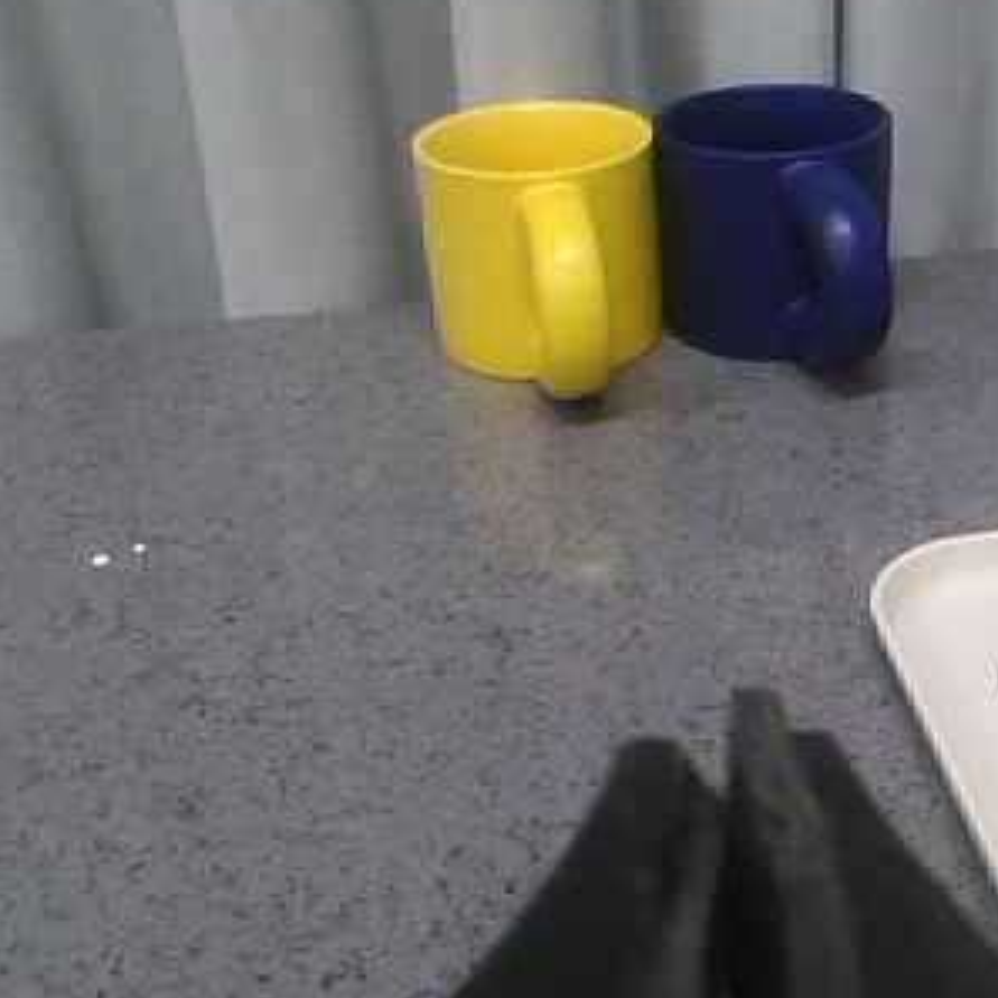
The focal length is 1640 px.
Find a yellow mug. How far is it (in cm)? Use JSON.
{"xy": [539, 189], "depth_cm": 56.6}
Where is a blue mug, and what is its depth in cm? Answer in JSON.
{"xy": [771, 173], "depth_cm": 57.3}
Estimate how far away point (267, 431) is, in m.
0.579
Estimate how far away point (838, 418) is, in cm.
57.1
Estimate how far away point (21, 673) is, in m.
0.456
